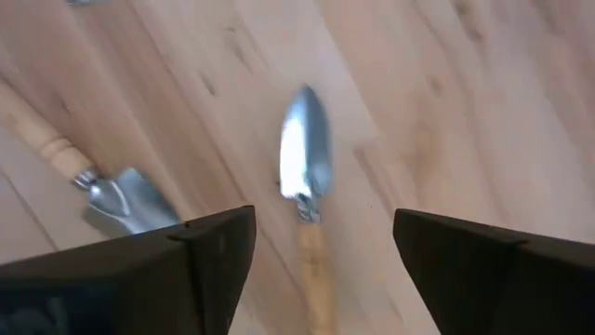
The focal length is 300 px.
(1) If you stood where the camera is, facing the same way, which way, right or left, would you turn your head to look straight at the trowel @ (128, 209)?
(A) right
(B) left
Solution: B
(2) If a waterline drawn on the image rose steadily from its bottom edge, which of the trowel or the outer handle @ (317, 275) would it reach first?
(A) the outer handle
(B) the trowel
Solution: A
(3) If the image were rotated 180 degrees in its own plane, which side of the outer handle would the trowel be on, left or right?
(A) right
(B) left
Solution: A
